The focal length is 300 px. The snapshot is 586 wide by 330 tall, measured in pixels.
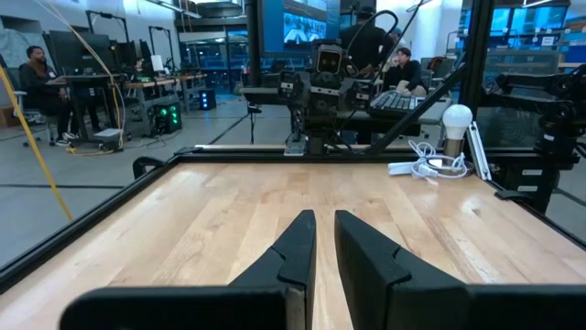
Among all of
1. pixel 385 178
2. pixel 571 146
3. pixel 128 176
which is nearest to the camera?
pixel 385 178

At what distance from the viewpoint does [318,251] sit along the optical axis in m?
0.405

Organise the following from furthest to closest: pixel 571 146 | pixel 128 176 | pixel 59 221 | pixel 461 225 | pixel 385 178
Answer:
pixel 128 176
pixel 59 221
pixel 571 146
pixel 385 178
pixel 461 225

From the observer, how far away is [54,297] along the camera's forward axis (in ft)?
1.090

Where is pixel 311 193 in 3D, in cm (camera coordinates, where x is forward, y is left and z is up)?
(58.2, -3.2, -5.0)

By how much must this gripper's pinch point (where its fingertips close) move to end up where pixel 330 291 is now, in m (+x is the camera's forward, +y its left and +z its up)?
(0.225, -0.030, -0.120)

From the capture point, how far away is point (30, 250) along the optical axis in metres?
0.389

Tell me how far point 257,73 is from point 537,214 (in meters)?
1.008

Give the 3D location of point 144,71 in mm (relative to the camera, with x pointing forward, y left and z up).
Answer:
(4548, 2332, 1495)

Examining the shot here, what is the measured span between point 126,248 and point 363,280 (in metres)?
0.438

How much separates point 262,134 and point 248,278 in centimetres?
364.8

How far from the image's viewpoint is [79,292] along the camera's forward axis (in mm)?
338

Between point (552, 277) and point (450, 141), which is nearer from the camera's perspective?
point (552, 277)

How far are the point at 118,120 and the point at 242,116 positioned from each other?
1.897m

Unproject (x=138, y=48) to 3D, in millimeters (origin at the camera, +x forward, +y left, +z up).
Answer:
(4575, 2435, 1863)

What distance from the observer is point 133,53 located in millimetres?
4385

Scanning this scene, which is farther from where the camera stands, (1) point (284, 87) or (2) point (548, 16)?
(2) point (548, 16)

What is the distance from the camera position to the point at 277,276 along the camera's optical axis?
0.201 feet

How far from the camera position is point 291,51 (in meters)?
1.176

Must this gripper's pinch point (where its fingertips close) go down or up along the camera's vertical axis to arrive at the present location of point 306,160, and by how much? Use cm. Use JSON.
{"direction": "up", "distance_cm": 3.7}

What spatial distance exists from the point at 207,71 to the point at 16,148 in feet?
9.990

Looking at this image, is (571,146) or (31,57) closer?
(571,146)

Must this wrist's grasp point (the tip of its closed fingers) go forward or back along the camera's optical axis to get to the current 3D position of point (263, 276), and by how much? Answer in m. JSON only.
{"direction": "back", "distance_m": 0.048}

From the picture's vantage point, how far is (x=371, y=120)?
97.0cm

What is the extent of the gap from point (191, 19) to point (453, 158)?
5852 mm

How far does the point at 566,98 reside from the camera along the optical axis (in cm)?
67.5

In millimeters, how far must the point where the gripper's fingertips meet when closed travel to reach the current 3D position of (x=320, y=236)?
343
